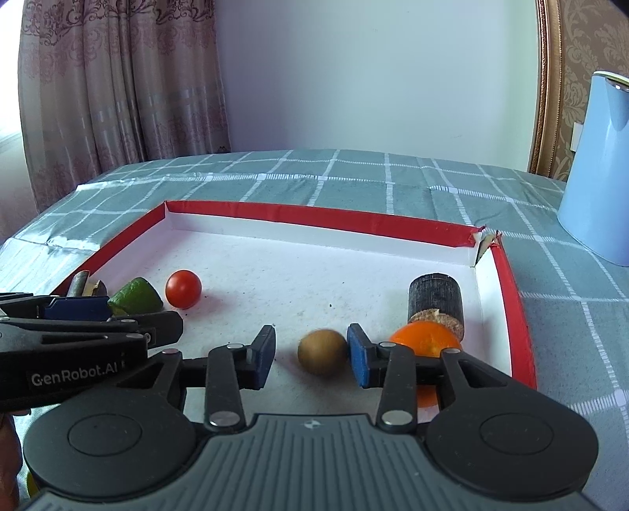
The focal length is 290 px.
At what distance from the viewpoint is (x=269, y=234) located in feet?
0.865

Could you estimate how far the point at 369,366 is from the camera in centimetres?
9.5

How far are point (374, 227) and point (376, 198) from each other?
11.8 cm

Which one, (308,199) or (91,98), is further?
(91,98)

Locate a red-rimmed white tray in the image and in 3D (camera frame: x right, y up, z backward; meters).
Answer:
[315, 220], at (0.003, 0.036, -0.246)

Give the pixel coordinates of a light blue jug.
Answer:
(600, 169)

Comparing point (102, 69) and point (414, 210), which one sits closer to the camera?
point (414, 210)

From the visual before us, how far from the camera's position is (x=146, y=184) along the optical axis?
0.444 metres

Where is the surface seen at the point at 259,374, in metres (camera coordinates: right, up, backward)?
(-0.018, -0.038, -0.093)

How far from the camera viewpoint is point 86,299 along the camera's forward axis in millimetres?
144

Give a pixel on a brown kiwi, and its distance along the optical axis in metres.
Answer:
[323,352], 0.136 metres

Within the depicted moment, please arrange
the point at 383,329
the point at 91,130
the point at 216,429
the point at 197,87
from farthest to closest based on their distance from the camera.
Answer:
the point at 197,87 → the point at 91,130 → the point at 383,329 → the point at 216,429

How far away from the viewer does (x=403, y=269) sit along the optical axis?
8.71 inches

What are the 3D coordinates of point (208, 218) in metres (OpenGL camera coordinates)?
(-0.102, 0.044, -0.278)

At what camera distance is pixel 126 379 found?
68 millimetres

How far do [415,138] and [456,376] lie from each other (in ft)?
3.247

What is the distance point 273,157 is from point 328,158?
10.2cm

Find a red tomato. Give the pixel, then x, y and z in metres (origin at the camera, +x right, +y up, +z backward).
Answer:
(183,289), at (-0.088, -0.018, -0.189)

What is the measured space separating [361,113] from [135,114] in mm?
804

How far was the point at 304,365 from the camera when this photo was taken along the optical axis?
0.144 meters

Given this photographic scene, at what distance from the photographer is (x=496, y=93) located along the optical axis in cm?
66.6
